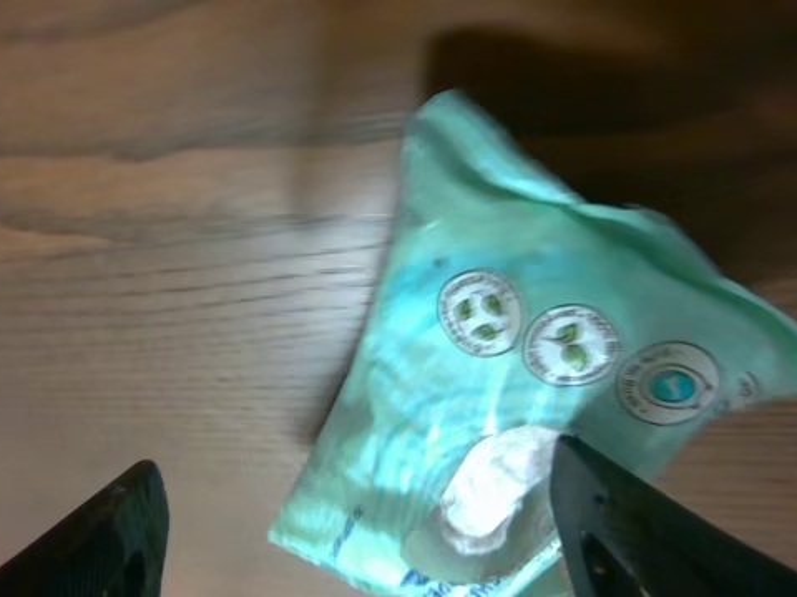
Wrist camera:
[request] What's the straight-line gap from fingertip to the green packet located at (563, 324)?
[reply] 5.0cm
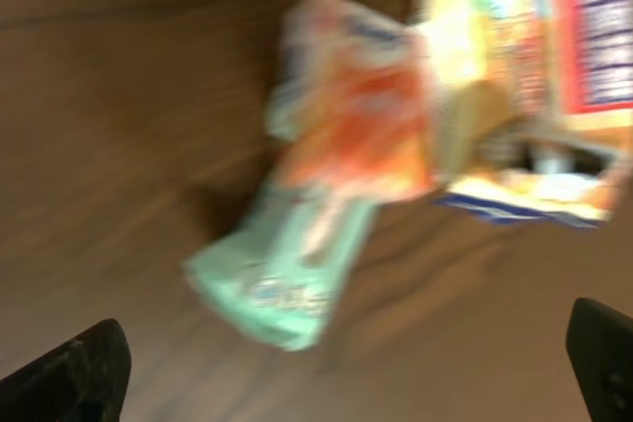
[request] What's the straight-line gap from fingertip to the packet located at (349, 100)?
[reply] 8.6cm
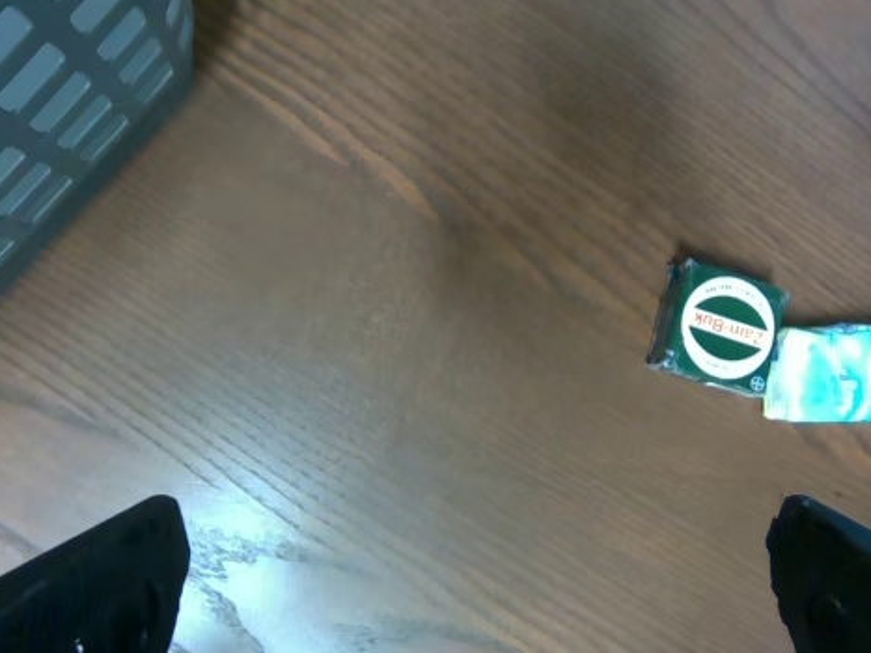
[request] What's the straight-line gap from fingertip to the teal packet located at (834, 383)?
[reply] 31.1cm
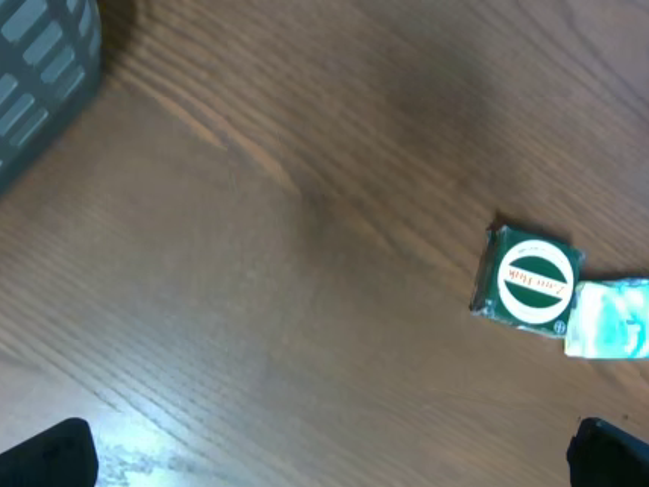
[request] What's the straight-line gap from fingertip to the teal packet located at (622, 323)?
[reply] 31.1cm
